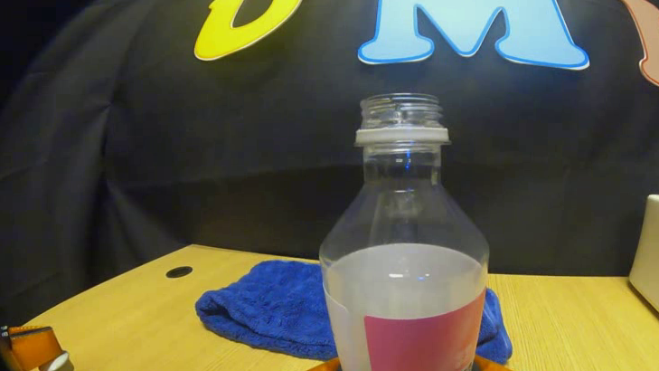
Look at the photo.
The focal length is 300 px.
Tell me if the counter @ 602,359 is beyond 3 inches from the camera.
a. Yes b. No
a.
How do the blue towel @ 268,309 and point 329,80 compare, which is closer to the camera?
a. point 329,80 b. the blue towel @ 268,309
b.
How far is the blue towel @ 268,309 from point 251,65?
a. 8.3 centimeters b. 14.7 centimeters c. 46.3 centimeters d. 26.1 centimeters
c.
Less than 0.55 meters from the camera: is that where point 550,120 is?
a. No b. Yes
b.
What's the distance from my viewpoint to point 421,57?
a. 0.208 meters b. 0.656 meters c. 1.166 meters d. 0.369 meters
d.
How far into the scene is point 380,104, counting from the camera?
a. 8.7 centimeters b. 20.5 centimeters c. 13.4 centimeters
a.
